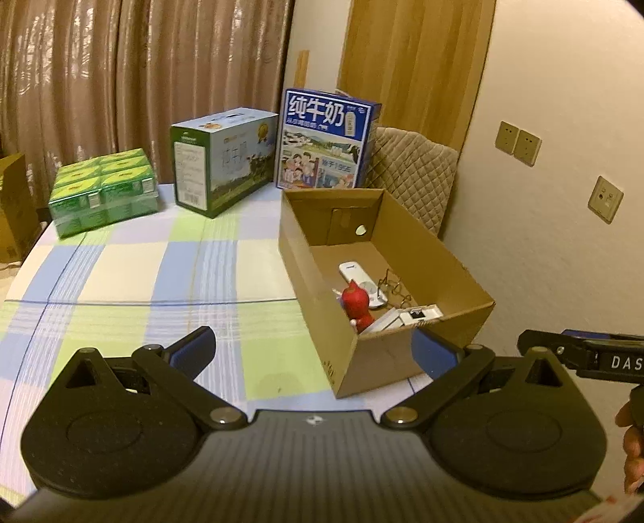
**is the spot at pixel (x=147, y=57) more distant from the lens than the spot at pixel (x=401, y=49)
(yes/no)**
yes

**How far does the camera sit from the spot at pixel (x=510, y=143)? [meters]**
0.73 metres

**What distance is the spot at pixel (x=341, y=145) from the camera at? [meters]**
0.68 metres

